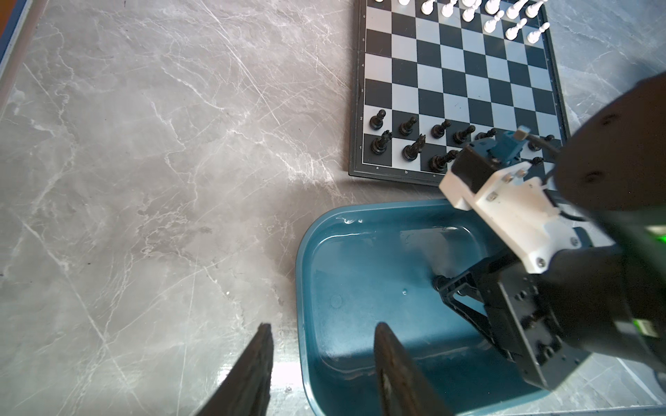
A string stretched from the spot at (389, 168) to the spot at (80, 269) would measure 0.323 m.
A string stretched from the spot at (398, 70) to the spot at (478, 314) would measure 0.273 m.
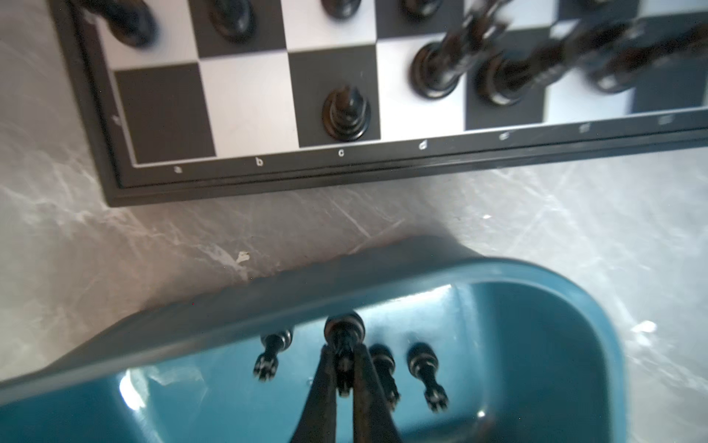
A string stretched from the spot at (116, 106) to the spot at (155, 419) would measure 0.172 m.
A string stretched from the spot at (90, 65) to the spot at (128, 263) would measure 0.091 m.
